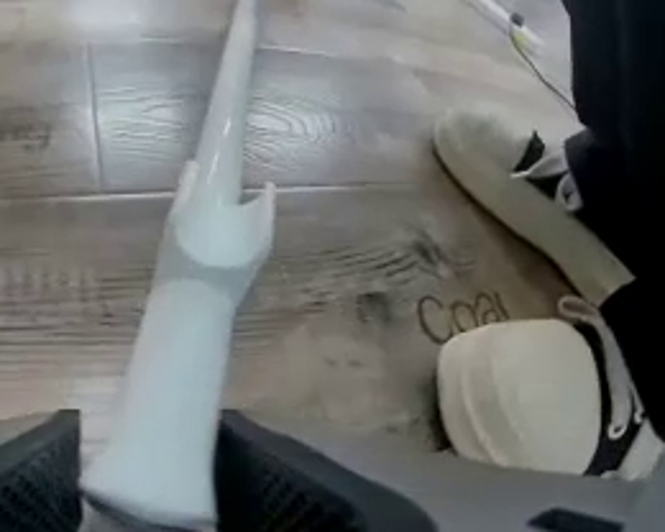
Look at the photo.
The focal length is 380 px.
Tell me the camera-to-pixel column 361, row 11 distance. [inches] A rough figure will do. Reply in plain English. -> Somewhere near 23 inches.
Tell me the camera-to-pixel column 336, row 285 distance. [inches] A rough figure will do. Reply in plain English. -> Somewhere near 11 inches.
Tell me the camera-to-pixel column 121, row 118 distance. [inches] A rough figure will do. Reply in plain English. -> Somewhere near 10 inches.
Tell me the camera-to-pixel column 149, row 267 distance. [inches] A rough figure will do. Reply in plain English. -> Somewhere near 8 inches.
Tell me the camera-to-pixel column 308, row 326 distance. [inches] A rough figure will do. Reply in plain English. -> Somewhere near 10 inches.
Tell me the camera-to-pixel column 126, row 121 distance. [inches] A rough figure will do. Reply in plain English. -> Somewhere near 10 inches.
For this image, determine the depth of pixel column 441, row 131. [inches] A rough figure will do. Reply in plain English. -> Around 16 inches.
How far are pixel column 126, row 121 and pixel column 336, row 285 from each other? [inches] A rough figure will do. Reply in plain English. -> About 8 inches apart.
